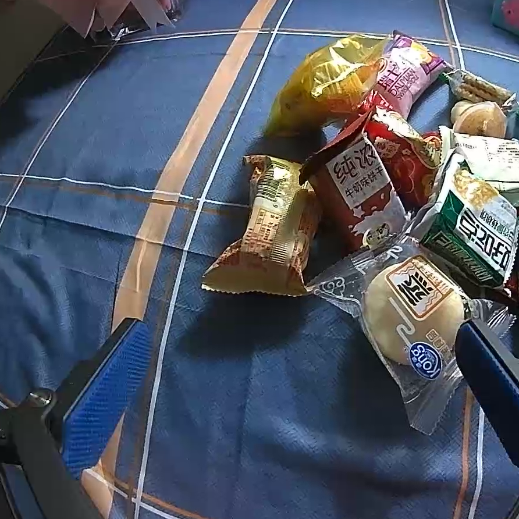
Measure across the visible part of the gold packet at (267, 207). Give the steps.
True size: about 8.5 cm
Endpoints: (253, 291), (277, 157)
Size in the image = sqrt((277 - 253)^2 + (291 - 157)^2) = 136 px
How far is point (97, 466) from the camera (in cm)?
16.6
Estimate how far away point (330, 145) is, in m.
0.19
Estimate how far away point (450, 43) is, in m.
0.33
